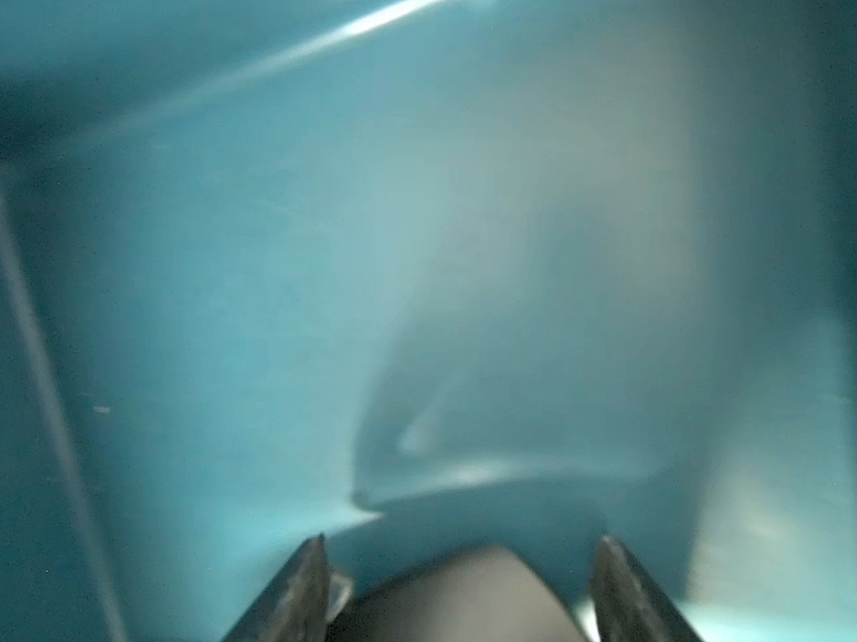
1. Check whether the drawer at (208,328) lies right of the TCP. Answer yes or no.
No
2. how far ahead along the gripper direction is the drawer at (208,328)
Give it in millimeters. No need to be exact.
36 mm
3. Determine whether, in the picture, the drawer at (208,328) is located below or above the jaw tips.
Above
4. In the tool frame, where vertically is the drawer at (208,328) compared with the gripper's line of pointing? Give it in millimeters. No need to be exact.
Up: 34 mm
